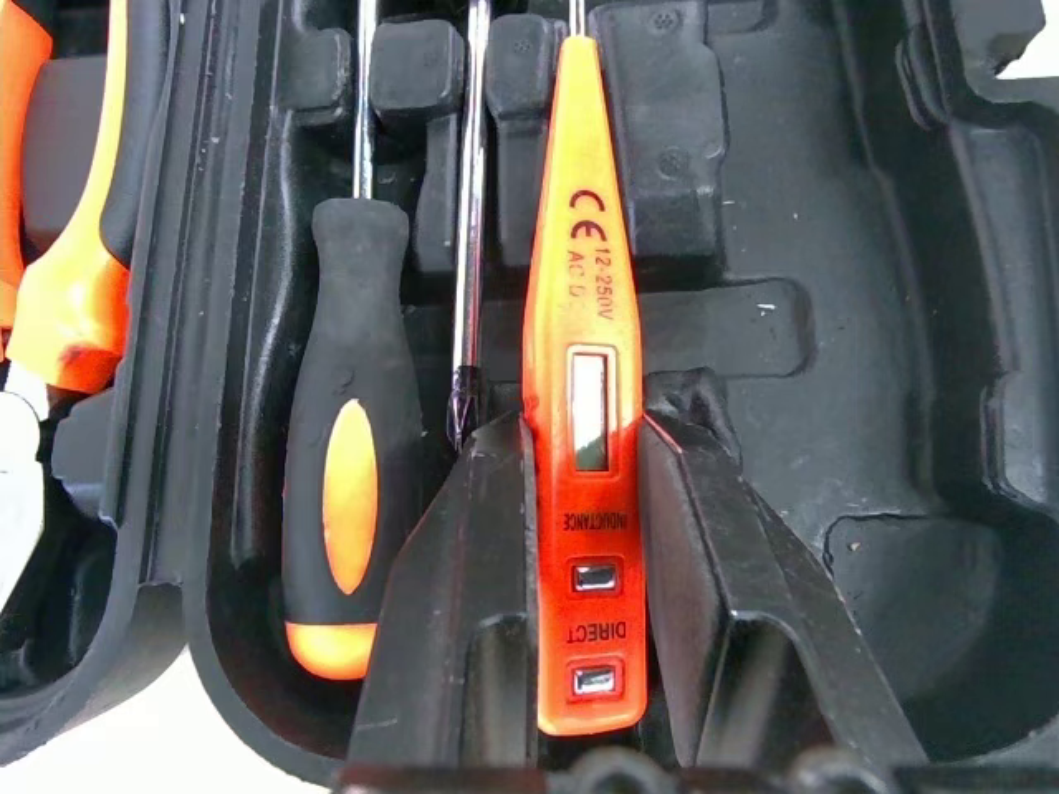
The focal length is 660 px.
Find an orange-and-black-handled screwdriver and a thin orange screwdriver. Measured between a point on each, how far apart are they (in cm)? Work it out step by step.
Orange-and-black-handled screwdriver: at (341, 480), depth ~ 10.8 cm
Thin orange screwdriver: at (583, 356), depth ~ 9.5 cm
Gap in the image plane ~ 4.3 cm
Depth gap = 10.8 - 9.5 = 1.3 cm
Total distance = sqrt(gap in the image plane**2 + depth gap**2) = sqrt(4.3**2 + 1.3**2) = 4.5 cm
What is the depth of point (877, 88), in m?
0.12
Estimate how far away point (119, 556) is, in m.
0.11
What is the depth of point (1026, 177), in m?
0.11
